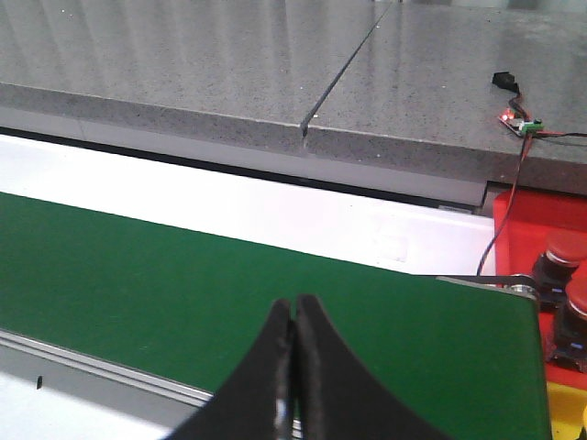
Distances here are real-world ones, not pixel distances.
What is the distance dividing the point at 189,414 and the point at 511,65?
655 mm

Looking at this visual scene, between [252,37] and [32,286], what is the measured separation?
600 millimetres

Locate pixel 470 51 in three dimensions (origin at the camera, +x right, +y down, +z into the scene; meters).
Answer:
(0.294, -0.258, 0.746)

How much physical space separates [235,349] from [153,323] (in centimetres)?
7.0

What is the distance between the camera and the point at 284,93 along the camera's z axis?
24.64 inches

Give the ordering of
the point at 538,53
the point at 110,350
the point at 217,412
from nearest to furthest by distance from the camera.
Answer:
the point at 217,412 → the point at 110,350 → the point at 538,53

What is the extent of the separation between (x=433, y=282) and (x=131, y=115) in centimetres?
46.8

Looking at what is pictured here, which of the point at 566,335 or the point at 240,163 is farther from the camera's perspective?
the point at 240,163

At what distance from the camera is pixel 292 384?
8.2cm

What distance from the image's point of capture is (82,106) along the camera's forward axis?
0.654 metres

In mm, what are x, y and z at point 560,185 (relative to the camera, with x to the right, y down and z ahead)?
(291, -26, 490)

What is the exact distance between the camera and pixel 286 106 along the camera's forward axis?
1.940ft

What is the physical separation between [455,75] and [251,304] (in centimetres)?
48.9

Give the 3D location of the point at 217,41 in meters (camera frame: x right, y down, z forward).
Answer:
(-0.130, -0.300, 0.812)

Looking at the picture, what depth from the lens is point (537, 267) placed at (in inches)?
16.79

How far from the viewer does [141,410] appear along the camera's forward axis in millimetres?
371

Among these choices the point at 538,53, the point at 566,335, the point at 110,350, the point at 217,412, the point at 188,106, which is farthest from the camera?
the point at 538,53

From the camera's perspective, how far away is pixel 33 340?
0.343 m

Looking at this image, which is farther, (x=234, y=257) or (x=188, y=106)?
(x=188, y=106)

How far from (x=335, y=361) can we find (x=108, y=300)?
333 millimetres

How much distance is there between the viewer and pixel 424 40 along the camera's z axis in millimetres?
794

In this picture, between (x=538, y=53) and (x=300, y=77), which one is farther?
(x=538, y=53)

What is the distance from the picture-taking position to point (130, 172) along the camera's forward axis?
0.656 metres
